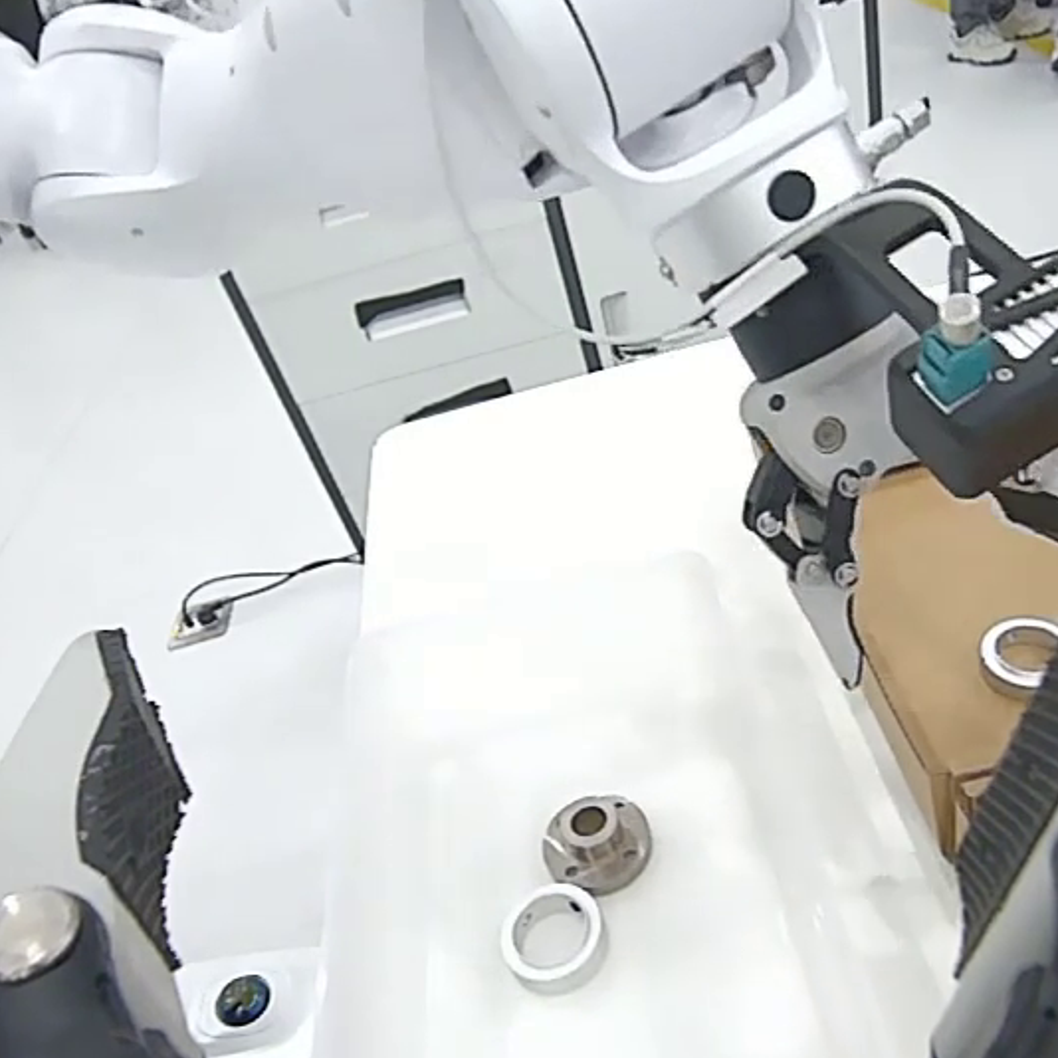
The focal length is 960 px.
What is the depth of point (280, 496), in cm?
205.3
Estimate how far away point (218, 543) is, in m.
1.981
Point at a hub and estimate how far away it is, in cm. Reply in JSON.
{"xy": [593, 835], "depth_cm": 48.8}
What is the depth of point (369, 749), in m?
0.577
